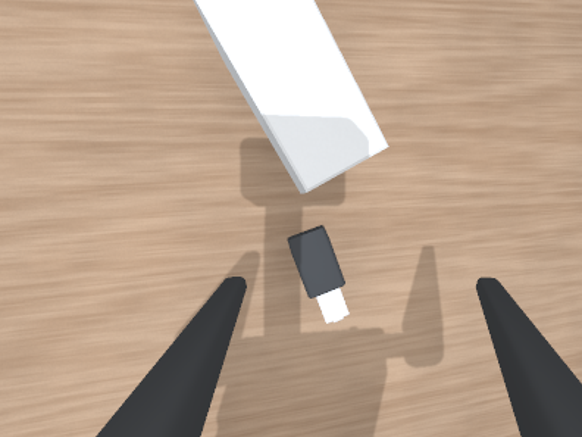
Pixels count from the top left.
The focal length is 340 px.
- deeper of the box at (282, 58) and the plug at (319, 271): plug
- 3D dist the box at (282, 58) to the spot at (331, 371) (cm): 14.3
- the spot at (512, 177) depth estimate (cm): 16.0
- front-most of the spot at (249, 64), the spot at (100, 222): spot at (249, 64)
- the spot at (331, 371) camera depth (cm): 16.8
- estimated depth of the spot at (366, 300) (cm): 16.5
